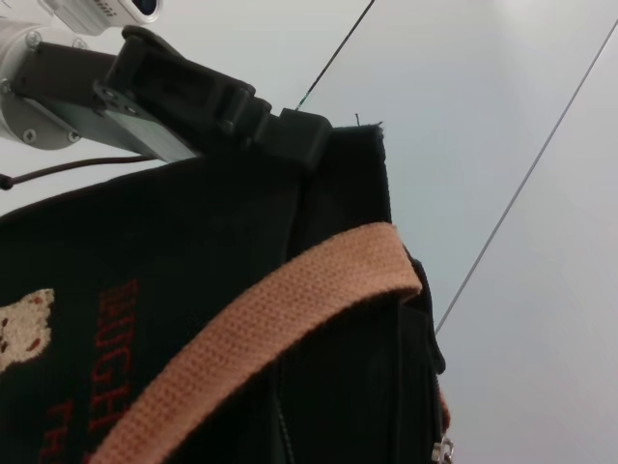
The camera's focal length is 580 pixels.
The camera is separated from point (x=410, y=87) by 0.74 m.
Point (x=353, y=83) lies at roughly 0.79 m from the camera.
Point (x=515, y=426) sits 0.48 m from the camera.
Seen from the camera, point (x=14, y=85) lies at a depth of 0.23 m.
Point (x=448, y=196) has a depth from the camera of 0.63 m.
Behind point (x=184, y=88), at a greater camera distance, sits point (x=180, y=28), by 0.52 m.
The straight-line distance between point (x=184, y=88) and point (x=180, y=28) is 0.57 m.
